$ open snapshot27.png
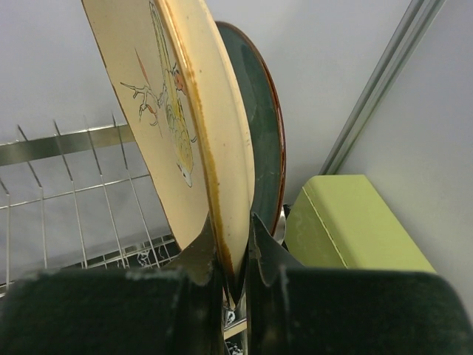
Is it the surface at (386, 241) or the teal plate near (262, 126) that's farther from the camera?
The surface at (386, 241)
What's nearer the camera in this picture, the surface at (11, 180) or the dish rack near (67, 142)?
The dish rack near (67, 142)
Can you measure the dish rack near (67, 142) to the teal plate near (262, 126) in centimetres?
Roughly 24.6 cm
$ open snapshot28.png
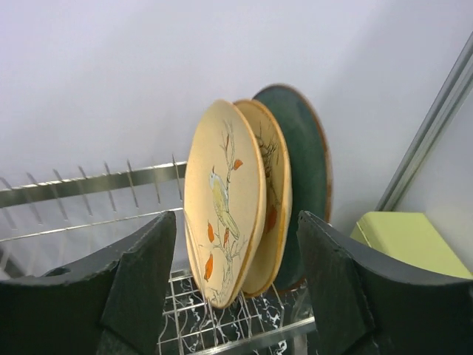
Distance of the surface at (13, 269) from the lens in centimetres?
Roughly 43.7 cm
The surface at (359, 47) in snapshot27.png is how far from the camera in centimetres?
Roughly 46.4 cm
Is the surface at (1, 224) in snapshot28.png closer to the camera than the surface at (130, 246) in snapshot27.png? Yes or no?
Yes
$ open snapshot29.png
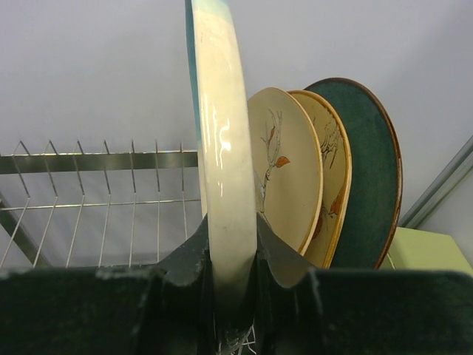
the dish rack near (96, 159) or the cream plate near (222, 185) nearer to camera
The cream plate
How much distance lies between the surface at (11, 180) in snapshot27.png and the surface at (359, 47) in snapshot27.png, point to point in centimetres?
Roughly 54.6 cm
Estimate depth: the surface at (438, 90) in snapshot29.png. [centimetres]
Roughly 42.1 cm
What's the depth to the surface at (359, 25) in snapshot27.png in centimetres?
Roughly 43.1 cm
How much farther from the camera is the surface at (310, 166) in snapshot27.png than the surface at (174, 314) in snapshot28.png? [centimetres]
9.0 cm
